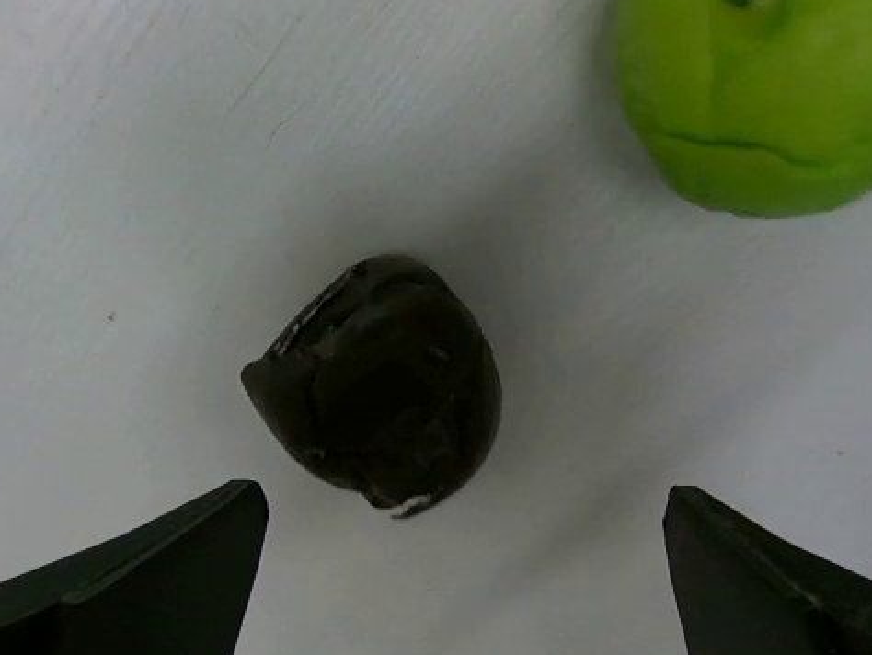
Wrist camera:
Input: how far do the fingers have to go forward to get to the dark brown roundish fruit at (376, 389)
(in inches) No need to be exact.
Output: 1 in.
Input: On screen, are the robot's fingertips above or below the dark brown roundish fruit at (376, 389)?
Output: Below.
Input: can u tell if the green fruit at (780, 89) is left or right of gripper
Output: Right.
